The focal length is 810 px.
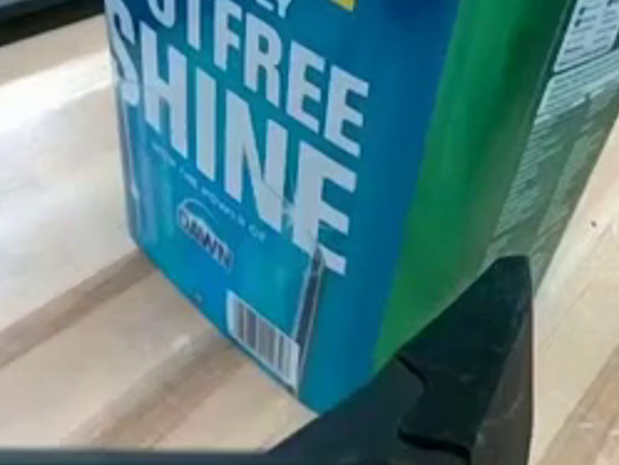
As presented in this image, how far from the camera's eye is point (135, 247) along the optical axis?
32.1cm

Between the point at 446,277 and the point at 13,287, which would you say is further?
the point at 13,287

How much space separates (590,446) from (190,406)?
132 millimetres

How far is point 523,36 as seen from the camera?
16.7 centimetres

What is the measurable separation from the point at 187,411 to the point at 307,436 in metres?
0.211

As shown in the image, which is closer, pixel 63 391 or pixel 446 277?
pixel 446 277

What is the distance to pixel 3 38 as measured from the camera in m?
0.420

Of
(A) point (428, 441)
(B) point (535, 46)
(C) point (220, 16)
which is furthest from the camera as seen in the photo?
(C) point (220, 16)

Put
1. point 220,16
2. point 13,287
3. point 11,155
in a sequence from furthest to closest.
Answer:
point 11,155 > point 13,287 > point 220,16

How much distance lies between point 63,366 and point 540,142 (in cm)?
16.7

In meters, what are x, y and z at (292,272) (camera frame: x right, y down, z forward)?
(-0.004, 0.011, 0.243)

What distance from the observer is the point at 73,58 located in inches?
16.30

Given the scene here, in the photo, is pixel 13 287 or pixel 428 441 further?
pixel 13 287

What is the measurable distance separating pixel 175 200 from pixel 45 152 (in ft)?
0.350

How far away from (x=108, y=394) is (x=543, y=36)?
177 mm

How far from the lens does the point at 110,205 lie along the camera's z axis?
13.35 inches

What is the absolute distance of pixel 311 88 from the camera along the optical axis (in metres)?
0.196

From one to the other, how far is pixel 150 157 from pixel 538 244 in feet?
0.425

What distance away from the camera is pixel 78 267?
12.32 inches

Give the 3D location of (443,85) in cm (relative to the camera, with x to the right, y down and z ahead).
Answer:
(2.9, -3.2, 17.3)

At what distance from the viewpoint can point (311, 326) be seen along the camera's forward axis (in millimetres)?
248

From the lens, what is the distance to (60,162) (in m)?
0.354

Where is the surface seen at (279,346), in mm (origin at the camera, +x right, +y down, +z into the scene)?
(-8, 35, 267)
